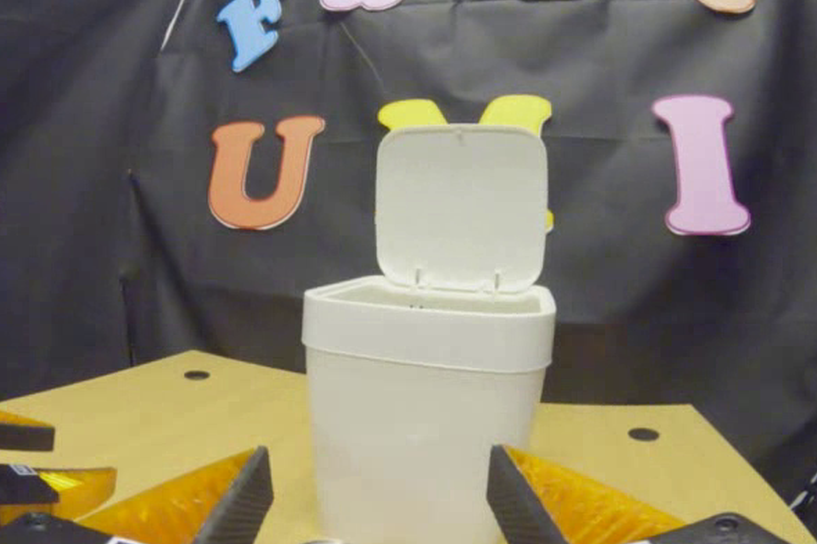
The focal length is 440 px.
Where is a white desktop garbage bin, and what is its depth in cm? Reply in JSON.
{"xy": [429, 334], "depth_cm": 29.3}
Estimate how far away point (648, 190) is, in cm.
68.9
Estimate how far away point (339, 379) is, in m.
0.319
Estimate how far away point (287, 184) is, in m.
0.961
